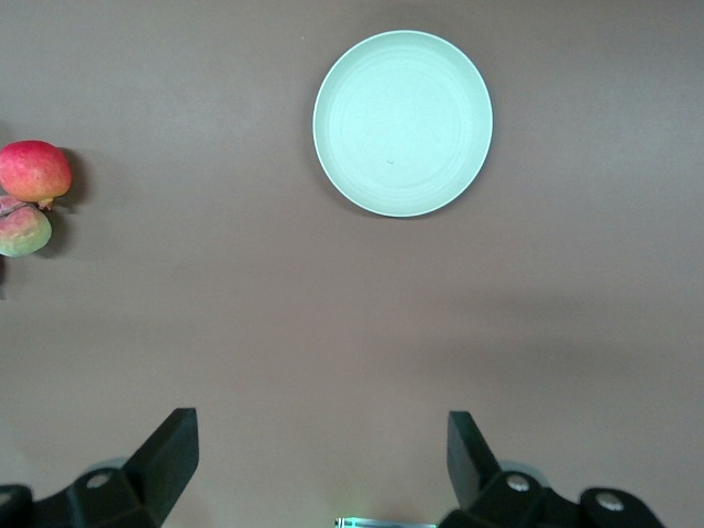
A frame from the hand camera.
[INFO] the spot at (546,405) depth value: 24.5 inches
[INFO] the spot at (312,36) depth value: 21.1 inches
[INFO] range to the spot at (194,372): 24.8 inches
